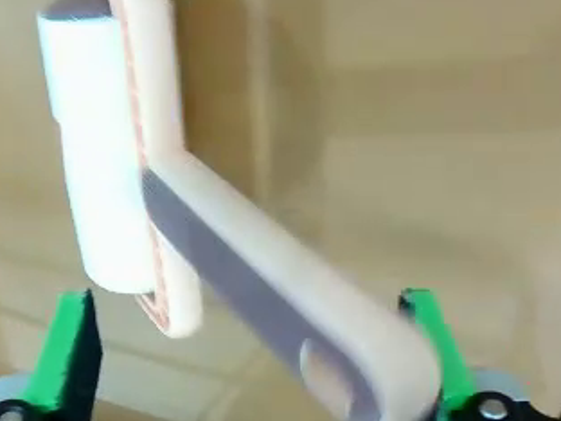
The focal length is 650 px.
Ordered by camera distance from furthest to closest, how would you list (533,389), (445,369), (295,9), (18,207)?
(18,207), (533,389), (295,9), (445,369)

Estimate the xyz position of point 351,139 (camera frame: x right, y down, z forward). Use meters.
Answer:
(0.024, -0.024, 0.222)

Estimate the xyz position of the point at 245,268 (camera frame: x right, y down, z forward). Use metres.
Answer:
(-0.008, 0.014, 0.154)

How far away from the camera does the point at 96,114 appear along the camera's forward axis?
0.612 feet

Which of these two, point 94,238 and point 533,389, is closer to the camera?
point 94,238

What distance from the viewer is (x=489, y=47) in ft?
0.62

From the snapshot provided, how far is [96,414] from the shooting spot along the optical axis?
0.37 metres

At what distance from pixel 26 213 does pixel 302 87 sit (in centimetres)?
15.8

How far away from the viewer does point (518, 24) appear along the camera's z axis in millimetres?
184

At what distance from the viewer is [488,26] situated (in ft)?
0.61

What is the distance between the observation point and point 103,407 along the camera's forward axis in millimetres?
362

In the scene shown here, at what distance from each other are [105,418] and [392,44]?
0.28 meters

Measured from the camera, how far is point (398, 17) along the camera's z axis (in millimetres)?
194

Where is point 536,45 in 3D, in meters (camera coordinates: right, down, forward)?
(0.079, -0.049, 0.185)

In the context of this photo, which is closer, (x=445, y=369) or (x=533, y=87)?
(x=445, y=369)

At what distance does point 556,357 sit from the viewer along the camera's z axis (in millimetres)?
243

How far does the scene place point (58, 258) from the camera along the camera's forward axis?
30.5 centimetres

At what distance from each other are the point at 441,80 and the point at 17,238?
219mm

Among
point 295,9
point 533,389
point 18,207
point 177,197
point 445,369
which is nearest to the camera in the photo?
point 445,369

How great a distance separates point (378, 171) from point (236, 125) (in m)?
0.05

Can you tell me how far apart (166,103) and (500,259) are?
0.13m

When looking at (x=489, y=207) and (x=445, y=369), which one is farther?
(x=489, y=207)
